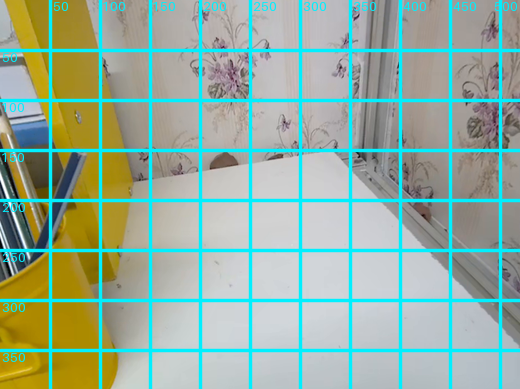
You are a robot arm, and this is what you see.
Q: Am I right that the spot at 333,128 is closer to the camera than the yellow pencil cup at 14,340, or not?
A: no
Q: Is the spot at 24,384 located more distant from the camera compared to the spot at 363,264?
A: no
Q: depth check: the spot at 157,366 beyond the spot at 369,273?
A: no
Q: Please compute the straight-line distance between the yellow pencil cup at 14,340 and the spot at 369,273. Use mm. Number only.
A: 269
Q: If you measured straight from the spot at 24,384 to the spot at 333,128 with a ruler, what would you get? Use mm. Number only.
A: 519
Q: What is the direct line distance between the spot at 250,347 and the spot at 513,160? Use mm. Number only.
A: 314
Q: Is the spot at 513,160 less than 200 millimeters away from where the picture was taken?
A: no
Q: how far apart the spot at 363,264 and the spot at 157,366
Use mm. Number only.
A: 198
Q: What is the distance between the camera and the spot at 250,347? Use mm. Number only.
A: 279
